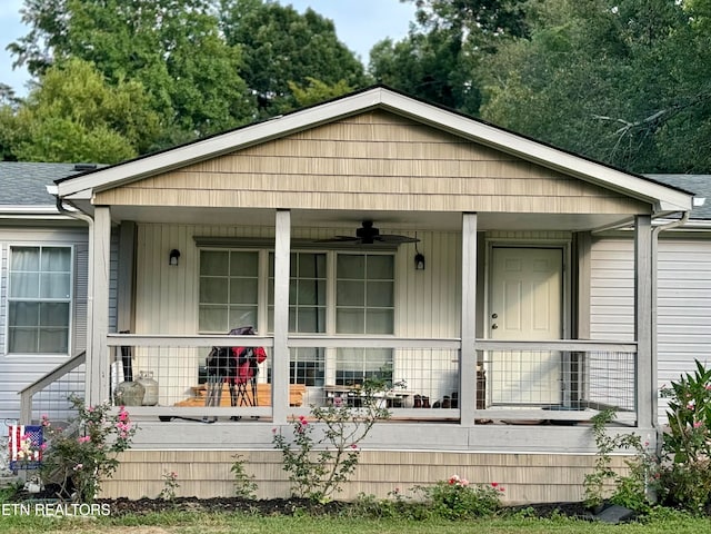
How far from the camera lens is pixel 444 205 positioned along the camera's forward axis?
31.7ft

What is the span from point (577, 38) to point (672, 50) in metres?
5.13

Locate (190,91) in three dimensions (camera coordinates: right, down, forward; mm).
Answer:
(-6364, -6749, 38594)

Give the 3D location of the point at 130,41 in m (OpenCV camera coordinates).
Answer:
(-8.84, -8.84, 39.31)

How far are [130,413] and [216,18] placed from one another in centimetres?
3576

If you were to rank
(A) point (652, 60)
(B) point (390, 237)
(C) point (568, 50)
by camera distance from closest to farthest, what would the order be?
(B) point (390, 237)
(A) point (652, 60)
(C) point (568, 50)

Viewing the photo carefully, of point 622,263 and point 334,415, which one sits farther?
point 622,263

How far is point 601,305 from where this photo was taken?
1233 cm

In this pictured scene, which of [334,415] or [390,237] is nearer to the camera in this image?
[334,415]

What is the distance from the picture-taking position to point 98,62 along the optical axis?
38812 mm

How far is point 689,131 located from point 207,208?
53.1 feet

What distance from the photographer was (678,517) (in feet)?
29.3

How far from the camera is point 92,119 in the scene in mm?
32219

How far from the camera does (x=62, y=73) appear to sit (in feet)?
109

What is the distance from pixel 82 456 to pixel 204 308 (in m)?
3.70

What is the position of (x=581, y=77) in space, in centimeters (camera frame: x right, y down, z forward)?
(609, -510, 2694)

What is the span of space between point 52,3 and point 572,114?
25109 millimetres

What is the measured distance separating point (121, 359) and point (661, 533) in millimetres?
5741

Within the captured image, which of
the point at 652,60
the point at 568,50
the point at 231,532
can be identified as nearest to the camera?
the point at 231,532

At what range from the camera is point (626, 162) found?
25703 millimetres

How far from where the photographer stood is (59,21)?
42000 mm

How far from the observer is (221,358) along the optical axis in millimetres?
10453
